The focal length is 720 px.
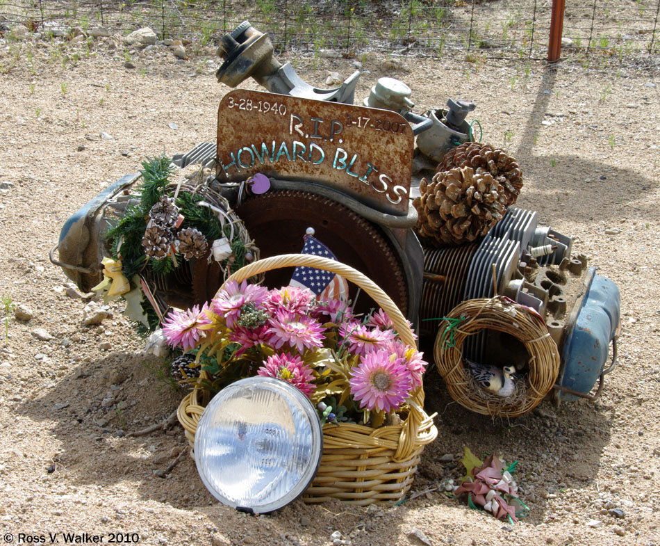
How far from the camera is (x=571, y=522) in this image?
260cm

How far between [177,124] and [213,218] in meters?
3.74

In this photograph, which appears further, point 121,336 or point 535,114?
point 535,114

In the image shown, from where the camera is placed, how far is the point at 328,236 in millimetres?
3031

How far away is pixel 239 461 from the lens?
2.28 metres

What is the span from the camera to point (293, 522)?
225 cm

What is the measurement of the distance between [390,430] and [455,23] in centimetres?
766

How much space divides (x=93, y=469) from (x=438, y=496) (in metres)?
1.27

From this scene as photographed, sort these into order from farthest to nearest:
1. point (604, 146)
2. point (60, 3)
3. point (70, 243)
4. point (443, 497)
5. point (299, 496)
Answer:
1. point (60, 3)
2. point (604, 146)
3. point (70, 243)
4. point (443, 497)
5. point (299, 496)

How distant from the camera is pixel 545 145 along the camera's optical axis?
650 centimetres

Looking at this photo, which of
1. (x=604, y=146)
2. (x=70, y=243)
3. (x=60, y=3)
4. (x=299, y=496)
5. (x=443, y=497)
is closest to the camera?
(x=299, y=496)

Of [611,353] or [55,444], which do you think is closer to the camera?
[55,444]

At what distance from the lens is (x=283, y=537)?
2146 millimetres

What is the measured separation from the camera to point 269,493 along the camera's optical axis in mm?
2213

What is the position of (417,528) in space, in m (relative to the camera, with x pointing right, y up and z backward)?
(0.28, -0.81, -2.31)

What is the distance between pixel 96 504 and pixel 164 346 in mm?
859

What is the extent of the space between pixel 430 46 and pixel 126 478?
699 centimetres

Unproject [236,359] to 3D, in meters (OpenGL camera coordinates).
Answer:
(-0.33, -0.31, -2.59)

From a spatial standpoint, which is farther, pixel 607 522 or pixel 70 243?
pixel 70 243

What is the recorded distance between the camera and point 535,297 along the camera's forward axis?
3119 mm

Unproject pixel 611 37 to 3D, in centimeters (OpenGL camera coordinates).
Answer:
(336, 282, -865)

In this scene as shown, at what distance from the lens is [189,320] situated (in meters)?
2.56

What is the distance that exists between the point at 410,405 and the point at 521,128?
4897 mm
